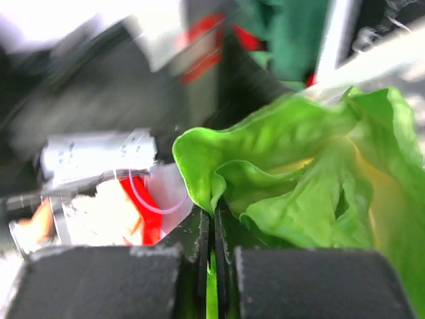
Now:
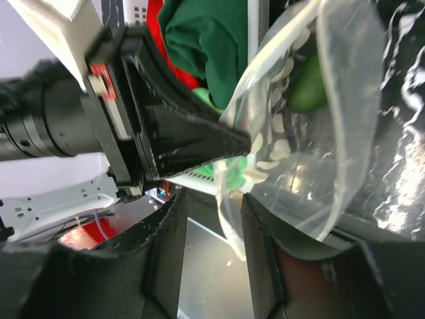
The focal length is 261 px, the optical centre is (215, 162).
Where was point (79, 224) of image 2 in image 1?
[115, 177]
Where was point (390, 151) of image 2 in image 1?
out of view
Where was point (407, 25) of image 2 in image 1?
out of view
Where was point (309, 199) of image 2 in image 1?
hidden
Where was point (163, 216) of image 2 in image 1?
on the gripper
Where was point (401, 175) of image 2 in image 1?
out of view
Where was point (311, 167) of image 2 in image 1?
hidden
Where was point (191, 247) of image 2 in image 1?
hidden
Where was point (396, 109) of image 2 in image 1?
out of view
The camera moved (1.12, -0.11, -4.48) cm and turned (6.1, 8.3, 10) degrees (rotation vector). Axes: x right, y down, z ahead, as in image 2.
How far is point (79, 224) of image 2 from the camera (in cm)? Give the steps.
Same point in image 1: (115, 177)
Lens distortion: small
Without the rotation = (115, 177) rotated by (-6.1, -8.3, -10) degrees = (74, 229)
Shift in x = 74 - 79 = -5 px, too small to triangulate
Depth by eye ~ 87.8 cm
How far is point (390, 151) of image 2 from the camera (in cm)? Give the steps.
Same point in image 1: out of view, so can't triangulate
Depth by eye ~ 33.2 cm
